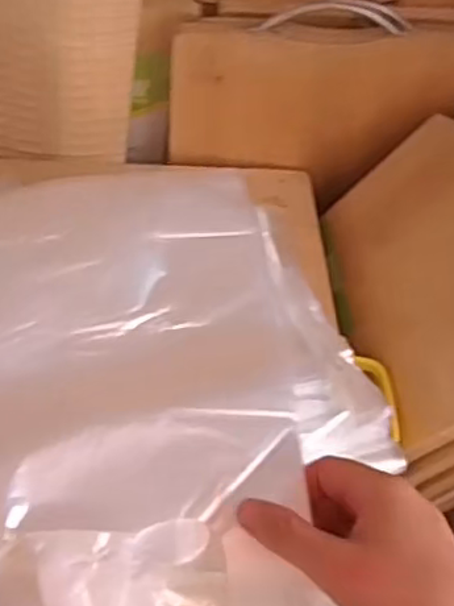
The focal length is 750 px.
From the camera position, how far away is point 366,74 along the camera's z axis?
26.07 inches

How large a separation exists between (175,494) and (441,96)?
0.447m

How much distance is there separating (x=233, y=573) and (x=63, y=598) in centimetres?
8.6

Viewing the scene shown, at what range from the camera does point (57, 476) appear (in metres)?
0.397

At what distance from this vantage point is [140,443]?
40.8 centimetres

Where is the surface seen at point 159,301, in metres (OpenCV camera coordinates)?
(-0.045, -0.002, 0.486)

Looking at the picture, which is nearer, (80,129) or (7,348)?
(7,348)

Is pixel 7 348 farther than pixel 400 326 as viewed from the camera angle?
No

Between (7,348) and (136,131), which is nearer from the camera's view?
(7,348)

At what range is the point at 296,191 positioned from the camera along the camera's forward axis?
74.4cm

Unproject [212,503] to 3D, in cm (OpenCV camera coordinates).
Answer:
(-1.0, 10.3, 40.4)

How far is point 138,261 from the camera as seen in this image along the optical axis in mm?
497

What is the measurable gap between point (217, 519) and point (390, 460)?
0.111 m

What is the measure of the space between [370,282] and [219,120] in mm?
199

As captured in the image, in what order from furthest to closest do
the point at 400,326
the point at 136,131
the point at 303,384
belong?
1. the point at 136,131
2. the point at 400,326
3. the point at 303,384

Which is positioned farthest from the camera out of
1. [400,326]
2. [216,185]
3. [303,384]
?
[400,326]

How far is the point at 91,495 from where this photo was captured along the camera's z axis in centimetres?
39.5

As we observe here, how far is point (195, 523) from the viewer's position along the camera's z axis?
1.318ft

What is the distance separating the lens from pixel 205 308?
485 millimetres

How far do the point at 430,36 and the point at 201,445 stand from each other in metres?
0.412

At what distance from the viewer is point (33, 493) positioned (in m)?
0.393

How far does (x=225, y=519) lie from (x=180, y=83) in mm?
411

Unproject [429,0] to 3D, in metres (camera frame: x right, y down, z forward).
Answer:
(0.179, -0.275, 0.703)
